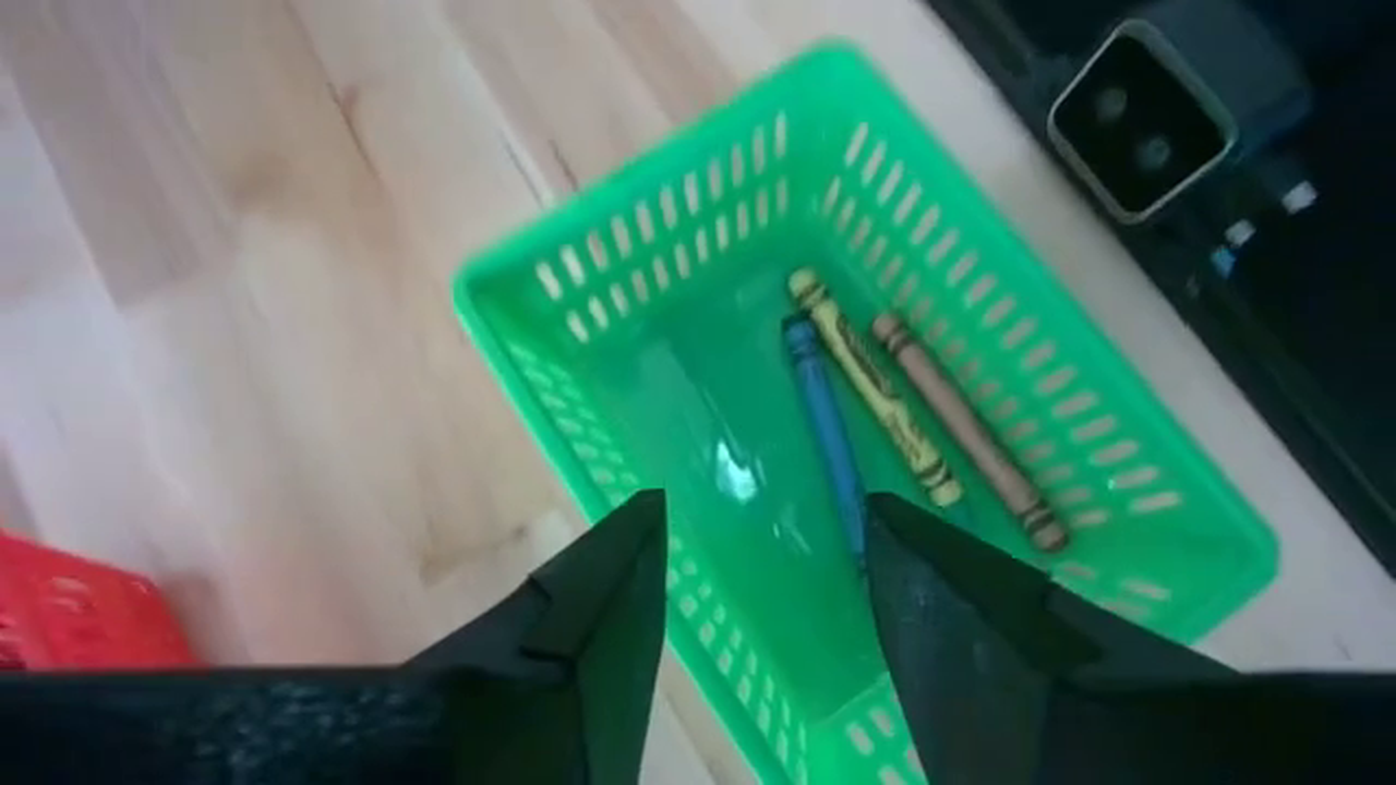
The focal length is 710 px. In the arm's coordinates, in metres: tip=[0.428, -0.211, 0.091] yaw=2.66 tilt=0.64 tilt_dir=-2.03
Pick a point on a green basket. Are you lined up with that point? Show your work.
Green basket: pixel (633, 306)
Going straight down, the gripper lands at: (747, 559)
Offset right in the image ≈ -0.032 m
Offset up in the image ≈ 0.069 m
Image right, in the arm's axes = (cos(yaw), sin(yaw)) = (cos(2.66), sin(2.66)) = (-0.886, 0.463)
Image up, in the arm's axes = (-sin(yaw), cos(yaw)) = (-0.463, -0.886)
Move = offset right × image right + offset up × image up = -0.032 × (-0.886, 0.463) + 0.069 × (-0.463, -0.886) = (-0.004, -0.076) m
New position = tip + move = (0.428, -0.211) + (-0.004, -0.076) = (0.424, -0.287) m
Distance to move = √((-0.004)² + (-0.076)²) = 0.076 m
Lined up (within 0.02 m)? 0.076 ≥ 0.02, so no
